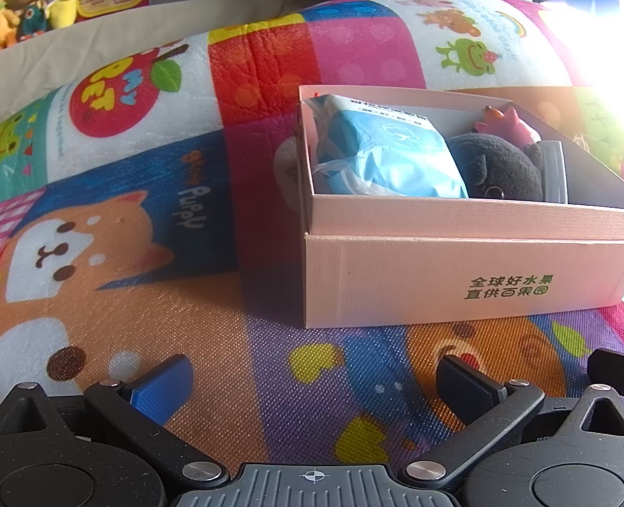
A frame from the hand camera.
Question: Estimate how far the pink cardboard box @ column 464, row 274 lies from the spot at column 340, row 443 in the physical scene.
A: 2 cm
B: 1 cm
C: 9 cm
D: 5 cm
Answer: C

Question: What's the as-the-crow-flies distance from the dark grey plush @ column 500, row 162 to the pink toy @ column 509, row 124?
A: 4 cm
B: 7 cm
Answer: B

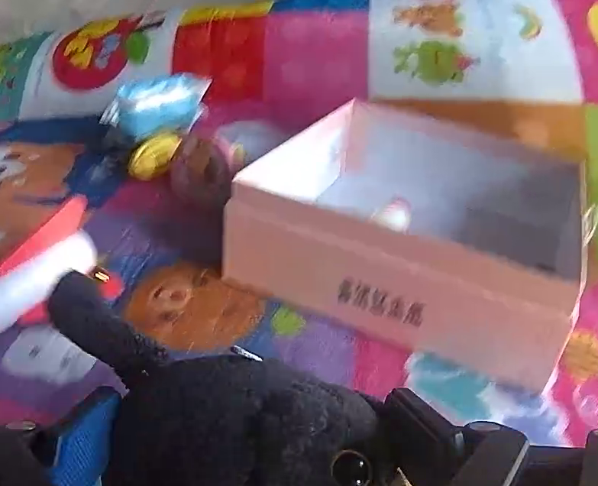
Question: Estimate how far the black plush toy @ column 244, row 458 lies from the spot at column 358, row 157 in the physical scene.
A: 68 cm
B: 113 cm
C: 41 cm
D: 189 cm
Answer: C

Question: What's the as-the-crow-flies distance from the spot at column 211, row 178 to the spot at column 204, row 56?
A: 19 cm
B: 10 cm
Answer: A

